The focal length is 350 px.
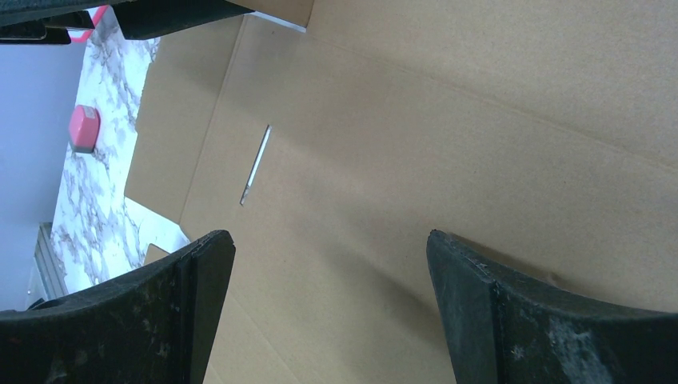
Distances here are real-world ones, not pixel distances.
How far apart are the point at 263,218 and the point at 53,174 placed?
0.566m

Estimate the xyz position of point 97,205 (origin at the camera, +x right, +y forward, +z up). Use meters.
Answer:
(-0.308, 0.435, -0.014)

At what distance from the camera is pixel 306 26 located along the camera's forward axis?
8.30 inches

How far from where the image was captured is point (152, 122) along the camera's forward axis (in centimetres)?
34.0

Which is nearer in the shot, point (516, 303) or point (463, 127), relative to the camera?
point (516, 303)

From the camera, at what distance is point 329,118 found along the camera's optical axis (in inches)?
7.70

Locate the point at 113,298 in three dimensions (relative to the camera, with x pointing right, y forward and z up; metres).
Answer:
(-0.050, 0.076, -0.023)

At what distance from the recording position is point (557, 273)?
0.408 feet

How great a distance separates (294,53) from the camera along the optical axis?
215 mm

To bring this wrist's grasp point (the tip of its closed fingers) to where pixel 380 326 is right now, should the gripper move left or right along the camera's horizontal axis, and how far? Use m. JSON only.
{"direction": "right", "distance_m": 0.025}

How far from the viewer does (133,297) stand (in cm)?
7.9

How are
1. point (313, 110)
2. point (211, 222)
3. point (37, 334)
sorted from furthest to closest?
1. point (211, 222)
2. point (313, 110)
3. point (37, 334)

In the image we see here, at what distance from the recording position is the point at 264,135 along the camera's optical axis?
23.1 centimetres

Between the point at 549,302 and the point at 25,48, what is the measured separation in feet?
2.222

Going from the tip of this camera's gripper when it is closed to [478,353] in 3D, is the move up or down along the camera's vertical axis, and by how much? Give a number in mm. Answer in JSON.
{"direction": "down", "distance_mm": 24}

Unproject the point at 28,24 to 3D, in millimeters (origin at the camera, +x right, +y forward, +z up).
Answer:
(-125, 137, 67)

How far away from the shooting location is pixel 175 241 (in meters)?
0.304

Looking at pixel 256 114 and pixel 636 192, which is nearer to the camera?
pixel 636 192

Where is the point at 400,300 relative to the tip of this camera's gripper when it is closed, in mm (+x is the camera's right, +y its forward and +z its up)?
(33, 15, -31)

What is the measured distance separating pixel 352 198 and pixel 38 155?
0.624 metres

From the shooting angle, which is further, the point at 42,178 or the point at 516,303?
the point at 42,178

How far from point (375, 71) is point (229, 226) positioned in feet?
0.497

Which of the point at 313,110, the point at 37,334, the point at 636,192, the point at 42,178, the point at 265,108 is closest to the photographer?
the point at 37,334

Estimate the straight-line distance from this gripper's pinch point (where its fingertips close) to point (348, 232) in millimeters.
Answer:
36

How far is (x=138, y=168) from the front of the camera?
356 mm

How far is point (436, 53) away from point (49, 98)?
62.2 cm
